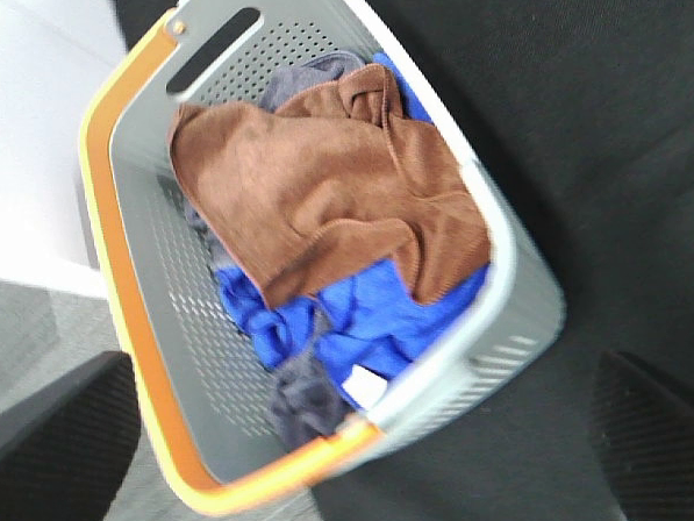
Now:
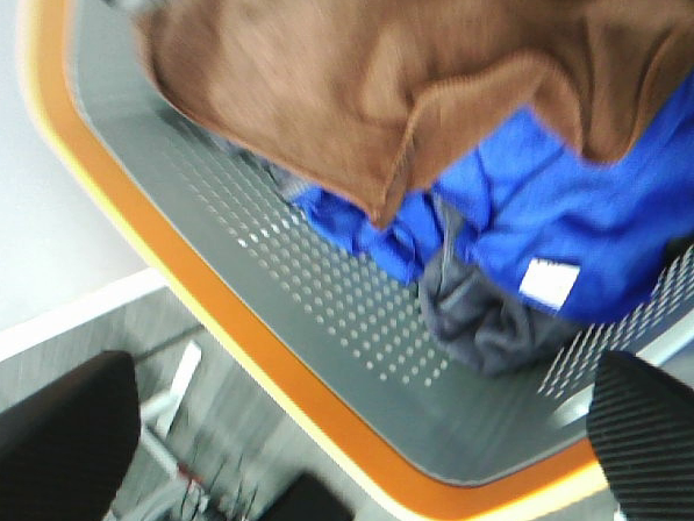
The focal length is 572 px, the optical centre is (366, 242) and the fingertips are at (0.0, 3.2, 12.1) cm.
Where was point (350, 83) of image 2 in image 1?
[293, 199]
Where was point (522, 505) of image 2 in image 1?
[258, 483]
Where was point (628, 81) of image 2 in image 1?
[449, 259]
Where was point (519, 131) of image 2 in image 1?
[383, 274]
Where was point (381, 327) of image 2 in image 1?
[233, 383]
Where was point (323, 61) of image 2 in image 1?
[282, 178]
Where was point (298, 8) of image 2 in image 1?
[281, 142]
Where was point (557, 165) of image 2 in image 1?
[397, 301]
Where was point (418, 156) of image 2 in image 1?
[315, 264]
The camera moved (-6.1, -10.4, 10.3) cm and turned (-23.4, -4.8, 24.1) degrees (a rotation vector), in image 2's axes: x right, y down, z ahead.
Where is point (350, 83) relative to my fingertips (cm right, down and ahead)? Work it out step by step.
Same point in image 1: (293, 199)
Lens distortion: small
With the camera's turn undone = (293, 199) rotated by (23.4, 4.8, -24.1) degrees = (270, -20)
Disparity in y = -20 − 83 = -103 px
Pixels from centre = -20 − 242 = -262 px
Depth = (focal length × move down − pixels from centre × move ahead) ÷ disparity = (572 × (-10.4) − (-262) × 10.3) ÷ (-103) = (-5948.8 − (-2698.6)) ÷ (-103) = -3250.2 ÷ (-103) = 31.6 cm
Right of the camera = (x − centre x) × depth ÷ focal length = (350 − 366) × 31.6 ÷ 572 = -0.9 cm
Down from the camera = (y − centre y) × depth ÷ focal length = (83 − 242) × 31.6 ÷ 572 = -8.8 cm
Offset = (right, down, depth) − fingertips = (-0.9, -8.8, 31.6) − (0.0, 3.2, 12.1) = (-0.9, -12.0, 19.5) cm
Between the fingers? no
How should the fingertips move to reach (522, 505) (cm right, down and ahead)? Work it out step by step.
Same point in image 1: (258, 483)
Lens distortion: small
With the camera's turn undone = (258, 483) rotated by (23.4, 4.8, -24.1) degrees = (365, 253)
Disparity in y = 253 − 505 = -252 px
Pixels from centre = 253 − 242 = 11 px
Depth = (focal length × move down − pixels from centre × move ahead) ÷ disparity = (572 × (-10.4) − 11 × 10.3) ÷ (-252) = (-5948.8 − 113.3) ÷ (-252) = -6062.1 ÷ (-252) = 24.1 cm
Right of the camera = (x − centre x) × depth ÷ focal length = (522 − 366) × 24.1 ÷ 572 = 6.6 cm
Down from the camera = (y − centre y) × depth ÷ focal length = (505 − 242) × 24.1 ÷ 572 = 11.1 cm
Offset = (right, down, depth) − fingertips = (6.6, 11.1, 24.1) − (0.0, 3.2, 12.1) = (6.6, 7.9, 12.0) cm
Between the fingers? no
